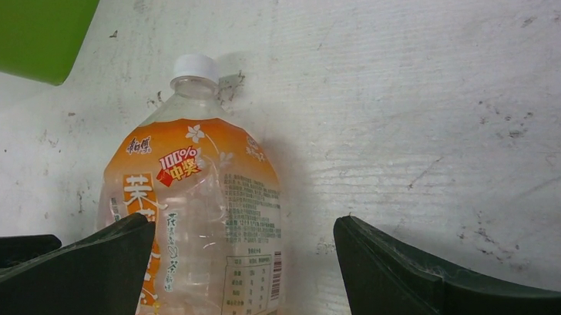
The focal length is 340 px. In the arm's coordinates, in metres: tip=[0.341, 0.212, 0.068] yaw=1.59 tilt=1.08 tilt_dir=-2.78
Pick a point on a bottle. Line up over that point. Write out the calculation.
Bottle: at (189, 172)
Going straight down, the gripper lands at: (299, 220)
Error right in the picture ≈ -0.031 m
Error up in the picture ≈ 0.024 m
Picture right, in the arm's axes = (cos(yaw), sin(yaw)) = (cos(1.59), sin(1.59)) = (-0.019, 1.000)
Picture up, in the arm's axes = (-sin(yaw), cos(yaw)) = (-1.000, -0.019)
Move = error right · picture right + error up · picture up = -0.031 · (-0.019, 1.000) + 0.024 · (-1.000, -0.019) = (-0.023, -0.031) m
Goal = tip + move = (0.341, 0.212) + (-0.023, -0.031) = (0.318, 0.181) m
Length of the move = √((-0.023)² + (-0.031)²) = 0.039 m
Lined up before moving (within 0.02 m)? 0.039 ≥ 0.02, so no
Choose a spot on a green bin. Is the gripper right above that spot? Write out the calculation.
Green bin: at (15, 35)
Going straight down, the gripper lands at: (299, 220)
Error right in the picture ≈ -0.241 m
Error up in the picture ≈ 0.163 m
Picture right, in the arm's axes = (cos(yaw), sin(yaw)) = (cos(1.59), sin(1.59)) = (-0.019, 1.000)
Picture up, in the arm's axes = (-sin(yaw), cos(yaw)) = (-1.000, -0.019)
Move = error right · picture right + error up · picture up = -0.241 · (-0.019, 1.000) + 0.163 · (-1.000, -0.019) = (-0.158, -0.244) m
Goal = tip + move = (0.341, 0.212) + (-0.158, -0.244) = (0.183, -0.032) m
Length of the move = √((-0.158)² + (-0.244)²) = 0.291 m
Lined up (within 0.02 m)? 0.291 ≥ 0.02, so no
